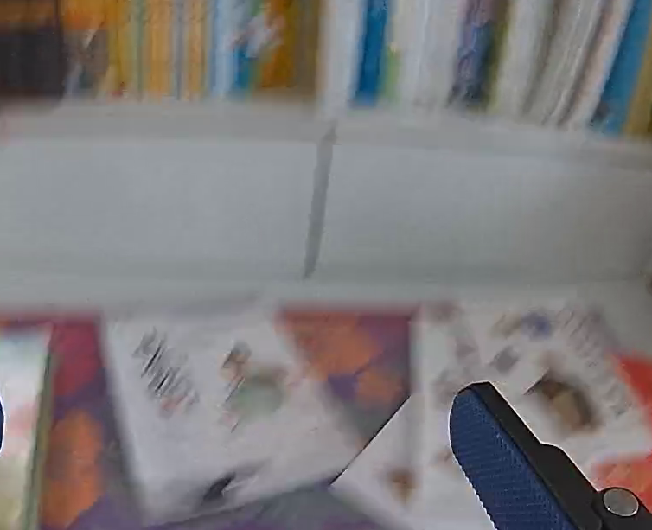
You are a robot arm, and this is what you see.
Question: Estimate how far from the lens point x=273, y=75 is.
Answer: Point x=273, y=75 sits about 50.9 centimeters away.

Question: Distance of point x=437, y=200 from the lens?
Answer: Depth: 56.7 centimeters.

Question: Distance between point x=184, y=50 and point x=411, y=423 please
Answer: About 40.3 centimeters apart.

Question: Between point x=417, y=467 and point x=409, y=264, which is nearer the lens?
Answer: Point x=417, y=467 is nearer.

Question: Could you estimate how far point x=333, y=116 is from the camera?
Answer: 49.5 centimeters.

Question: How far into the scene is point x=184, y=50, counting from the camera?
Answer: The depth is 47.5 centimeters.

Question: From where this photo was taken, how far away is point x=411, y=423?
Answer: It's roughly 43.7 centimeters from the lens.

